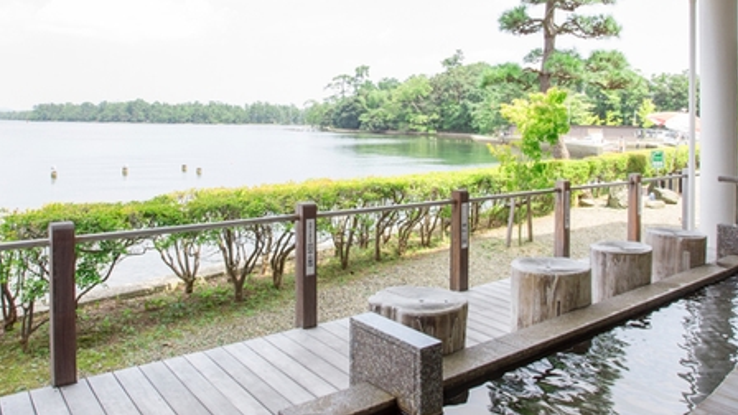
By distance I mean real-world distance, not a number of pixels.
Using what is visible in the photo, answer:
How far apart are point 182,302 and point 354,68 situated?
93.0ft

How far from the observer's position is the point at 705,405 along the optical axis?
88.8 inches

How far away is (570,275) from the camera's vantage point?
12.1 ft

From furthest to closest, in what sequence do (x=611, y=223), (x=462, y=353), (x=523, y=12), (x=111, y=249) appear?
(x=523, y=12)
(x=611, y=223)
(x=111, y=249)
(x=462, y=353)

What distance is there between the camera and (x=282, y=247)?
661 centimetres

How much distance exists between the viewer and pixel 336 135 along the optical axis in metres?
30.6

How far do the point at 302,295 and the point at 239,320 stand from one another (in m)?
1.91

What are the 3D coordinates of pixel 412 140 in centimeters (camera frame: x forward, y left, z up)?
(2629, -179, 273)

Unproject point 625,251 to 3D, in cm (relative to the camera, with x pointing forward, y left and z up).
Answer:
(436, -176, -30)

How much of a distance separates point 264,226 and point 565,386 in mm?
4068

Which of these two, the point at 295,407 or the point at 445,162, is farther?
the point at 445,162

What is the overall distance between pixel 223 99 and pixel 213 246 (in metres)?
22.3

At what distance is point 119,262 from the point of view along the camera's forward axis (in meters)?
5.76

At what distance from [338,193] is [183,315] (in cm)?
240

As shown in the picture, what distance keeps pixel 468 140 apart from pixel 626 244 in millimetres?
20551

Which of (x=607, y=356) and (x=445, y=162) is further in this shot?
(x=445, y=162)

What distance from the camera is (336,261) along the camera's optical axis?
300 inches

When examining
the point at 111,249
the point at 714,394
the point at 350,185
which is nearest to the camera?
the point at 714,394

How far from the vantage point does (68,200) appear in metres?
6.22

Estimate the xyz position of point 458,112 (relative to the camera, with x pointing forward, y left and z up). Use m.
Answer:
(28.92, -4.05, 4.26)

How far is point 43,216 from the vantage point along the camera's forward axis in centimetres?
517

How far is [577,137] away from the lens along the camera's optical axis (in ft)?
83.3

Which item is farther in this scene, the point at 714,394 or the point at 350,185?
the point at 350,185
